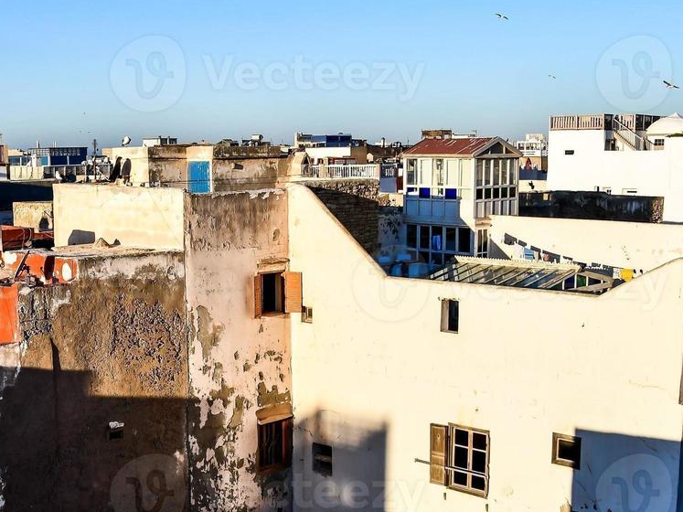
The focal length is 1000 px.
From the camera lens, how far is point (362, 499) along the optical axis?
61.2 ft

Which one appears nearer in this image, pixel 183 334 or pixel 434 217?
pixel 183 334

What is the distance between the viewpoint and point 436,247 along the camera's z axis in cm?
2211

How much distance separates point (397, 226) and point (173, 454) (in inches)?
301

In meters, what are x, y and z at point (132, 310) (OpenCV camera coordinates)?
(-3.54, 0.91, 16.70)

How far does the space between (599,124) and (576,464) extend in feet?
96.1

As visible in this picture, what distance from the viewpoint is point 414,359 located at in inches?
692

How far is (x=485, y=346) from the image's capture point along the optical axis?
16.7m

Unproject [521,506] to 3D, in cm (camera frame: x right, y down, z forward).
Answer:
(286, 400, 1634)

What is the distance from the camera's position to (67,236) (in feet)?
67.7

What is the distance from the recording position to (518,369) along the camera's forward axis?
53.5 feet

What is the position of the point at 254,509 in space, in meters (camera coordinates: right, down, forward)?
(-1.67, 4.92, 19.19)

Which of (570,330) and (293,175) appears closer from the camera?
(570,330)

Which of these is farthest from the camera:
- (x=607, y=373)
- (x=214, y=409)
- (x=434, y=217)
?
(x=434, y=217)

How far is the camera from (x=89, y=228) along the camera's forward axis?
20.0 m

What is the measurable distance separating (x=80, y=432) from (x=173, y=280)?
320cm

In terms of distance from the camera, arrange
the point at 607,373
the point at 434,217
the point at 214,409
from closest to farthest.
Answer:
1. the point at 607,373
2. the point at 214,409
3. the point at 434,217

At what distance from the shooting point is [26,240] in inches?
850

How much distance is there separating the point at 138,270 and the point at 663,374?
8.32 meters

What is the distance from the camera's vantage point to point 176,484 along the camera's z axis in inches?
694

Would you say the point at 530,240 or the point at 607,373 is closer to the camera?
the point at 607,373

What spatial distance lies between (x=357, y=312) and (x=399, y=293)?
1025 millimetres

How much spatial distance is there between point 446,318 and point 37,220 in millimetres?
16156
